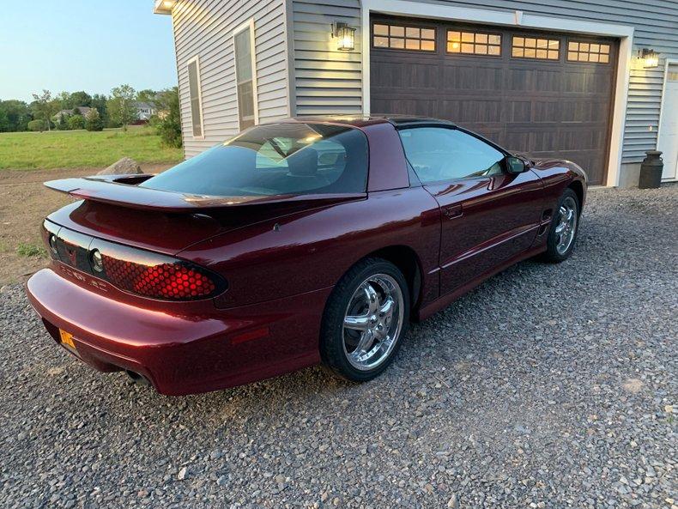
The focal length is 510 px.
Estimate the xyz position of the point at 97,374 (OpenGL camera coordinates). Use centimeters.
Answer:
(-143, -71, -299)

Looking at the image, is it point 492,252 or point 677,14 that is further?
point 677,14

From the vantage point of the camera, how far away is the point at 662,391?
2.67 m

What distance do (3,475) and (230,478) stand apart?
0.98m

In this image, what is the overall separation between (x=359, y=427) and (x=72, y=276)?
1604 mm

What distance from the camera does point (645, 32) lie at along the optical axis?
960cm

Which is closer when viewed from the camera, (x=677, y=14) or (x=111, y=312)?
(x=111, y=312)

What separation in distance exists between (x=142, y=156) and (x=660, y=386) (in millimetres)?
23521

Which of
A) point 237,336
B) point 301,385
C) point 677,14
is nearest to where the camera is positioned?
point 237,336

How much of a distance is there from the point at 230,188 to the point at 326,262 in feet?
2.35

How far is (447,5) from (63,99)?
81.2 metres

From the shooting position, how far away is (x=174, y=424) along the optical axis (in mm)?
2506

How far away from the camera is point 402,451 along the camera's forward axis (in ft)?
7.46

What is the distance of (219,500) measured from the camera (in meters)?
2.02

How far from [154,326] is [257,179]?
1043 millimetres

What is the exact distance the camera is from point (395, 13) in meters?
7.20

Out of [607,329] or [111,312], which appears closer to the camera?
[111,312]

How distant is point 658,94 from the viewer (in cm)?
1014

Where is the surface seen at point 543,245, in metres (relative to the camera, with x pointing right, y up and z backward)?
(1.82, 0.08, -4.50)

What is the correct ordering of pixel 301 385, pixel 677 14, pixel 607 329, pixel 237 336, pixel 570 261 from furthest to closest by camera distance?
1. pixel 677 14
2. pixel 570 261
3. pixel 607 329
4. pixel 301 385
5. pixel 237 336

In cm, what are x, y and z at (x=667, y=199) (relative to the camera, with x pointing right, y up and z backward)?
(562, 94, -868)

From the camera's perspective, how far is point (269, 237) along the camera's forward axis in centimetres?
222

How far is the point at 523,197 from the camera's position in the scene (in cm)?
395
